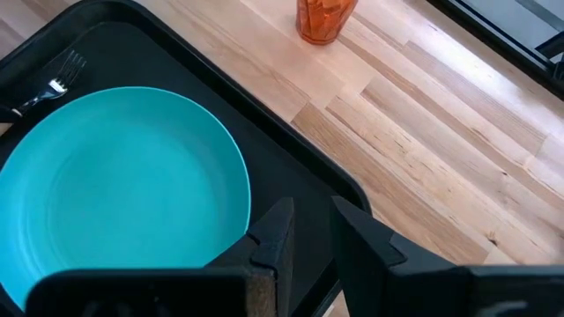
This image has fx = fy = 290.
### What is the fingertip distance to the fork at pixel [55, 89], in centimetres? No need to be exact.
38 cm

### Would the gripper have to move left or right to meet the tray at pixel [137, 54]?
left

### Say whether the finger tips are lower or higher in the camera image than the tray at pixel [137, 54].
lower

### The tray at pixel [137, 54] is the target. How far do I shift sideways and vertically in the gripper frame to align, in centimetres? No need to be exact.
left: 20 cm, up: 5 cm

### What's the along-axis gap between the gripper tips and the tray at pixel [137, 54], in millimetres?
286 mm

